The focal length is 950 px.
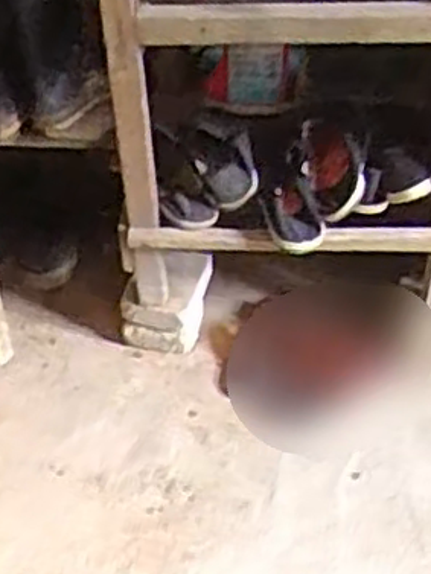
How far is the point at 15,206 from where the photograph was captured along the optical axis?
159.4 centimetres

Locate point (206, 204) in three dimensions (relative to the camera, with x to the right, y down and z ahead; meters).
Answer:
(-0.015, -0.120, 1.408)

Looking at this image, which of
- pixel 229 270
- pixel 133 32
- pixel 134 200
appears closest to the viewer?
pixel 133 32

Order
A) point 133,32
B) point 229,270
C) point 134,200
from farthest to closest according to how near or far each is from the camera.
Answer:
point 229,270
point 134,200
point 133,32

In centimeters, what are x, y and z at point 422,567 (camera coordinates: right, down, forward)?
(26.8, 36.4, 124.4)

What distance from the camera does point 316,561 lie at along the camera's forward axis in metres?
1.250

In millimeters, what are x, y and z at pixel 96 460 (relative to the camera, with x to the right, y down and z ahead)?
(-177, 258, 1395)

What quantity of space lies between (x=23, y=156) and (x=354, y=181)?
0.547 m

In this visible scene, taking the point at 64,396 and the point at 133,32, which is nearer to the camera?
the point at 133,32

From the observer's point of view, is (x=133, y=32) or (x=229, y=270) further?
(x=229, y=270)

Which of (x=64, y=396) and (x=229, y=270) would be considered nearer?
(x=64, y=396)

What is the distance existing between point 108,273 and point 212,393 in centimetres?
26.4

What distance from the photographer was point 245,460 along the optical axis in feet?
4.540

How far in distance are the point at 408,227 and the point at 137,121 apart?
0.424 m

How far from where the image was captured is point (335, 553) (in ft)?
4.121

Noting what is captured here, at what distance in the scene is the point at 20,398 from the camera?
1485 mm

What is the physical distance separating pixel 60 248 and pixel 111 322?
0.511 ft

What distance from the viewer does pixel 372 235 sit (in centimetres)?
139.3

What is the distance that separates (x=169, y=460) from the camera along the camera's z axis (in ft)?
4.566

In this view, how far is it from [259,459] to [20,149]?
2.091 feet

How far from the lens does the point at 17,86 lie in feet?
4.868

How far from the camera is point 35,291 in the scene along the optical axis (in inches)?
64.81

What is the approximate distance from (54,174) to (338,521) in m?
0.719
